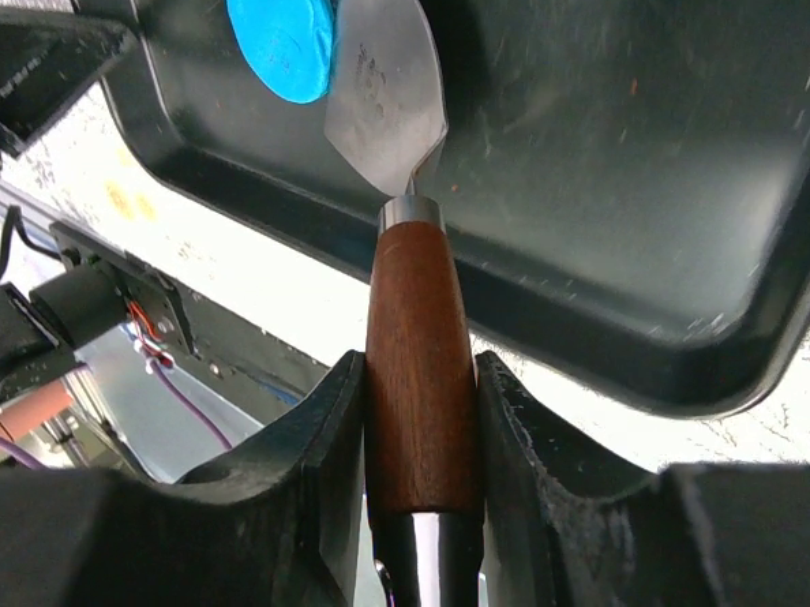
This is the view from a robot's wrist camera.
Using a camera frame where z increases straight out from the lens, is the z value of the ragged blue dough scrap @ (x=281, y=17) larger than that of the brown wooden handle @ (x=422, y=449)?
yes
For a vector drawn from the brown wooden handle @ (x=422, y=449) to the ragged blue dough scrap @ (x=281, y=17) in image coordinates, does its horizontal component point left or right?
left
If the ragged blue dough scrap @ (x=281, y=17) and the brown wooden handle @ (x=422, y=449) were both pushed leftward across the camera's view, which of the brown wooden handle @ (x=422, y=449) or the ragged blue dough scrap @ (x=281, y=17) would be in the lead?
the ragged blue dough scrap
Pulled directly away from the camera, would the brown wooden handle @ (x=422, y=449) lead the way ahead of the ragged blue dough scrap @ (x=281, y=17)?
no
